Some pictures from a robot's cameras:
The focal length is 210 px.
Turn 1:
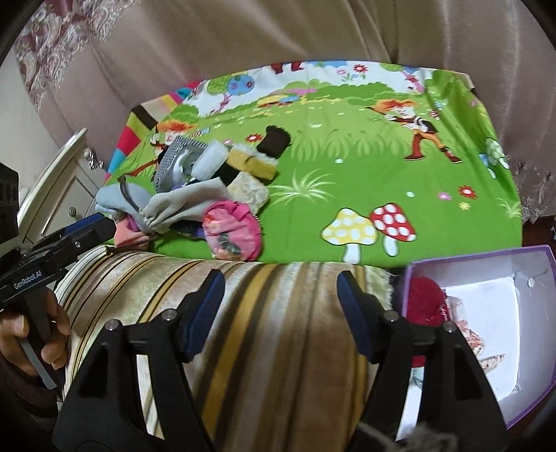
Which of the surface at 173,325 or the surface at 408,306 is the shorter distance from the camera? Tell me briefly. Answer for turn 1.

The surface at 173,325 is the nearer one.

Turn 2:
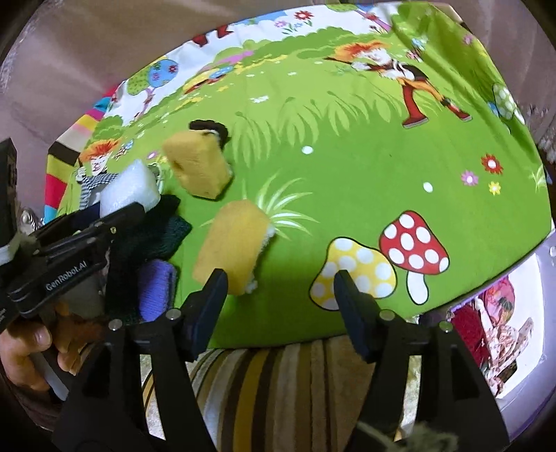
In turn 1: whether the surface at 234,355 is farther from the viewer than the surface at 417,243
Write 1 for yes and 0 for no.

0

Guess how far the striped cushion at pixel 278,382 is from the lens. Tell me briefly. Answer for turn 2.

0.101m from the camera.

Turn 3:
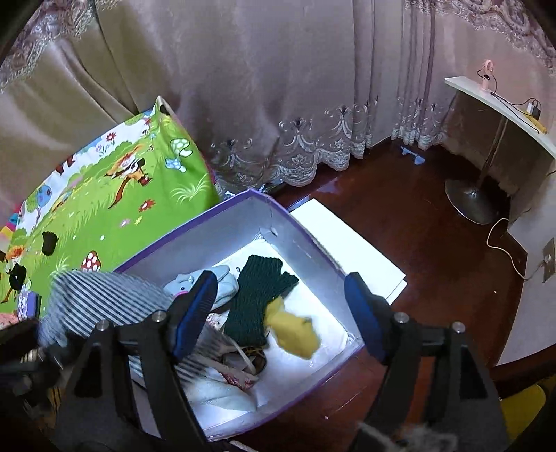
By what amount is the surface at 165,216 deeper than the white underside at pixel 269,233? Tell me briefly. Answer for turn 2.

Estimated 0.045m.

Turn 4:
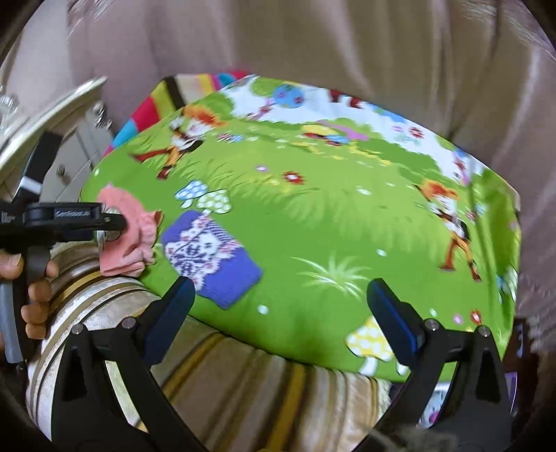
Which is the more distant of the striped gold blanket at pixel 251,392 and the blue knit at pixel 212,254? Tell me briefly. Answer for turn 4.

It would be the blue knit.

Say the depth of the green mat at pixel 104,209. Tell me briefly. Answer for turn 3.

Around 0.331m.

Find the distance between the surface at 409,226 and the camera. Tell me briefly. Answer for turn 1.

It's 0.223m away.

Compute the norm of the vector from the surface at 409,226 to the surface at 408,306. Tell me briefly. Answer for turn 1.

Close to 0.095m.

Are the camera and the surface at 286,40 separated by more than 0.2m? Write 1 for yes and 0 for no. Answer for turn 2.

1

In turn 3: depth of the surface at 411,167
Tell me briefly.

Looks like 1.234m.

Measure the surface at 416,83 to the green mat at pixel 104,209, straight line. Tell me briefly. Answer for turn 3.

Best guess: 1.563m.

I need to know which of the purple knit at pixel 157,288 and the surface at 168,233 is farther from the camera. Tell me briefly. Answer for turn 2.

The surface at 168,233 is more distant.

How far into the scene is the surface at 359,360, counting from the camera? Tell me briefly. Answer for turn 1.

0.109m.

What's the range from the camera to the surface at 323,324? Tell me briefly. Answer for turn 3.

It's 0.272m away.

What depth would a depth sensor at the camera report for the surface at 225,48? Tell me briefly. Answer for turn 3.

Its depth is about 0.490m.

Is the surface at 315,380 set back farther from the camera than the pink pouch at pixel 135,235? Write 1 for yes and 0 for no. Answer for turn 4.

0

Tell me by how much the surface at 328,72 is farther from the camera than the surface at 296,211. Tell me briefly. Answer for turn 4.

About 0.173m further away.

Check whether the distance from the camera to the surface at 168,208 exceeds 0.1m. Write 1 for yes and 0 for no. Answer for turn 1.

1

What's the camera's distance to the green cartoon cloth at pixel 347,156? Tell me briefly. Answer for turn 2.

Its depth is about 0.188m.

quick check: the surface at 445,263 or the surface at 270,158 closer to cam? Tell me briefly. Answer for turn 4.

Pretty sure it's the surface at 445,263.

